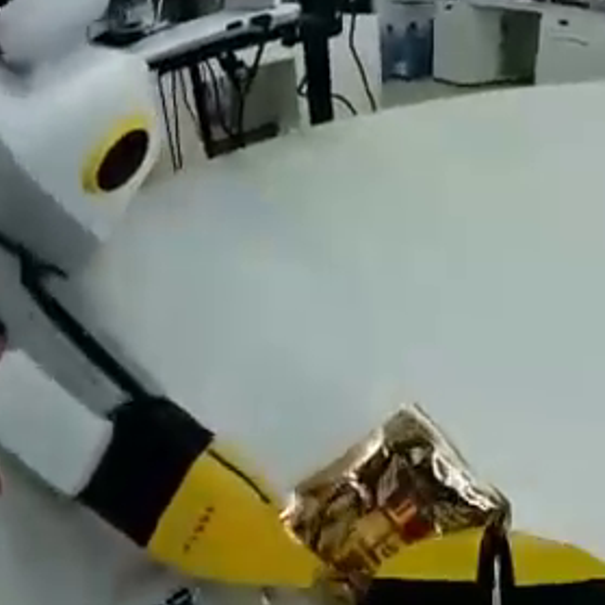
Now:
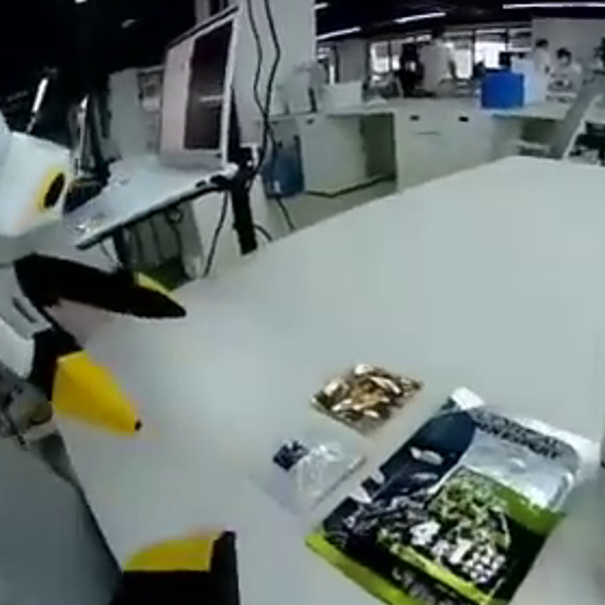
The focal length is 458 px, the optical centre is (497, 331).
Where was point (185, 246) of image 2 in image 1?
[282, 112]
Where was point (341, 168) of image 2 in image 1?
[475, 59]
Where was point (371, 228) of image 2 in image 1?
[488, 124]
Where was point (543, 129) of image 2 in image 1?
out of view
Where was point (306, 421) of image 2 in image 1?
hidden
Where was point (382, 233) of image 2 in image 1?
[503, 133]
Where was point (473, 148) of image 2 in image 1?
out of view
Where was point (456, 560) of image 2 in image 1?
out of view
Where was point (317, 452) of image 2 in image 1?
out of view
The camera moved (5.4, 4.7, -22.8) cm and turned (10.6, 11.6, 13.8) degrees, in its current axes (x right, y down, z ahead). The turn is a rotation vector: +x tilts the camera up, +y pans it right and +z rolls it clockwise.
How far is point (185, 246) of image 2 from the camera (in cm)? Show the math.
In image 1: (282, 112)
Lens distortion: too large to triangulate
Depth ≈ 173.2 cm
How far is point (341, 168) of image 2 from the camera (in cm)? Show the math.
In image 1: (475, 59)
Lens distortion: too large to triangulate
Depth ≈ 359.5 cm
